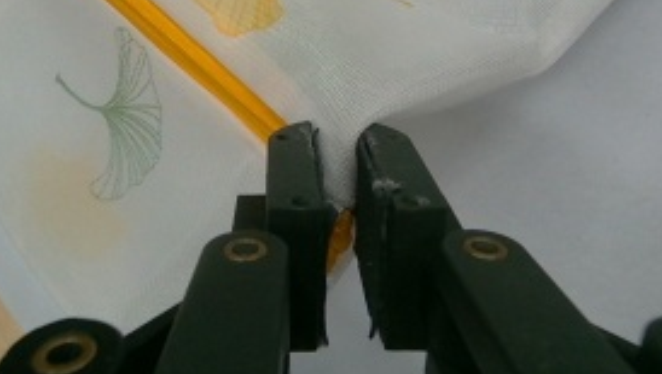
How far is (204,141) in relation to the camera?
0.166 meters

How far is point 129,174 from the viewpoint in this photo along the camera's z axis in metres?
0.175

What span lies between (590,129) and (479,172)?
0.033 m

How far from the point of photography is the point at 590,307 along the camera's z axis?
140mm

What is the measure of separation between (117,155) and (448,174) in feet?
0.363

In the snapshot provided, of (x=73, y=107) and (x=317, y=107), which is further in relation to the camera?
(x=73, y=107)

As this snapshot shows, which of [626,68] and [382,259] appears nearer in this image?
[382,259]

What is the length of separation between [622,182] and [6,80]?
220mm

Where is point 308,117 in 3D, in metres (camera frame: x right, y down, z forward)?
(-0.005, -0.016, 0.122)

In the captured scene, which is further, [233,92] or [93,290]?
[93,290]

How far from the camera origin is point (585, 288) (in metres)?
0.141

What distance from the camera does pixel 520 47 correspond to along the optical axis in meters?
0.133

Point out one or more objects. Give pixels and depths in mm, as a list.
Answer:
- zipper (143, 13): 159 mm

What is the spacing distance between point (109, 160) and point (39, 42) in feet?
0.220

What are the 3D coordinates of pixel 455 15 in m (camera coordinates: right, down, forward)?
(0.040, -0.055, 0.167)

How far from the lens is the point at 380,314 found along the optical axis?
0.084m

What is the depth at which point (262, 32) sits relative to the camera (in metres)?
0.139

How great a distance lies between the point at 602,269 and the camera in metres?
0.141
